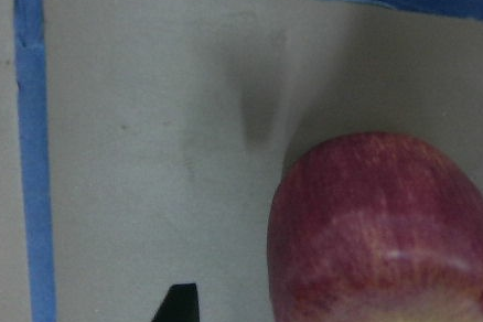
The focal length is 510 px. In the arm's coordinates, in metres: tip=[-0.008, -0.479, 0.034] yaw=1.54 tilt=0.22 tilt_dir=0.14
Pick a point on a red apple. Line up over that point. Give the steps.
Red apple: at (390, 271)
Spot straight below the gripper: (351, 292)
Error right in the image: about 0.007 m
Error up in the image: about 0.025 m
Image right, in the arm's axes = (cos(yaw), sin(yaw)) = (cos(1.54), sin(1.54)) = (0.031, 1.000)
Image up, in the arm's axes = (-sin(yaw), cos(yaw)) = (-1.000, 0.031)
Move = error right * image right + error up * image up = 0.007 * (0.031, 1.000) + 0.025 * (-1.000, 0.031) = (-0.025, 0.008) m
New position = tip + move = (-0.008, -0.479) + (-0.025, 0.008) = (-0.033, -0.471) m
Distance to move = sqrt((-0.025)^2 + 0.008^2) = 0.026 m
Lined up before the move (within 0.02 m)? 0.026 >= 0.02, so no
